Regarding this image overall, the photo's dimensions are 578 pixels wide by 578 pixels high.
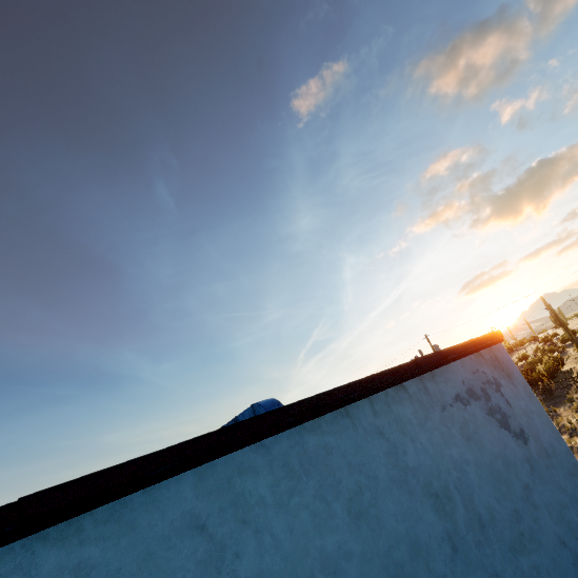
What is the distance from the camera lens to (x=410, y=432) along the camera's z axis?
15.5 feet

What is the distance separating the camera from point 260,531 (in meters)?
3.27

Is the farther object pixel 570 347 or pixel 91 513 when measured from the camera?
pixel 570 347

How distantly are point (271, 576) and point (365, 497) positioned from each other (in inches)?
53.7

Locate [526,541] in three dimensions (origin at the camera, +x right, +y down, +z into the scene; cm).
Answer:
(340, 362, 465)

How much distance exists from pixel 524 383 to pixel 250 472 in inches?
243

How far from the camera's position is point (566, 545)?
495 centimetres

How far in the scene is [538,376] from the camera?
97.8ft

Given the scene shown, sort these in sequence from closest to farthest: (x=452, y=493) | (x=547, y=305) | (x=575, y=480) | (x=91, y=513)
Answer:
(x=91, y=513) → (x=452, y=493) → (x=575, y=480) → (x=547, y=305)

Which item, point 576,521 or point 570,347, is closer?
point 576,521

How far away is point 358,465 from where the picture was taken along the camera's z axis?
4098mm

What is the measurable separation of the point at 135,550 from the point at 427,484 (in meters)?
3.54

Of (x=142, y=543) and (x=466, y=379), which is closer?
(x=142, y=543)

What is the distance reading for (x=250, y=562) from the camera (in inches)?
122

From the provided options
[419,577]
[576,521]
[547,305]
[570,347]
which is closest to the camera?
[419,577]

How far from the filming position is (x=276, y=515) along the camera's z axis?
341 cm

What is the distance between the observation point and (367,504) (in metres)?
3.89

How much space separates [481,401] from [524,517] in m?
1.70

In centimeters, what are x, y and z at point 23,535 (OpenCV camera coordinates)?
(-194, 182, 254)

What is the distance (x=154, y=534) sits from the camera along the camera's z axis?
2914mm

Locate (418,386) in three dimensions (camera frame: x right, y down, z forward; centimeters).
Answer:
(208, 158, 529)

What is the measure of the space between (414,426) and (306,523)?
7.06ft

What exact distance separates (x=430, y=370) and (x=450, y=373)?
1.87ft
